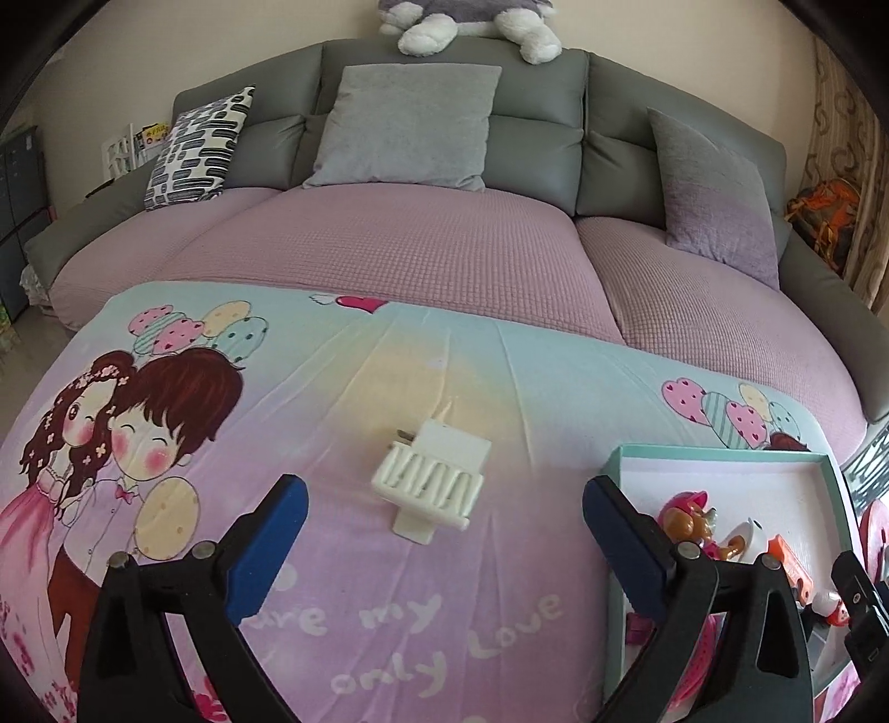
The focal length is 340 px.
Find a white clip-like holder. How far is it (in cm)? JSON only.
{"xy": [433, 478], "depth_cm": 16.1}
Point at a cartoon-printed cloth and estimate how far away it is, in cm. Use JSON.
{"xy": [168, 417], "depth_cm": 20.8}
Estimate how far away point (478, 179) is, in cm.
62.9
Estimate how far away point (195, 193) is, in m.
0.658
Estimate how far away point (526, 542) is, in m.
0.178
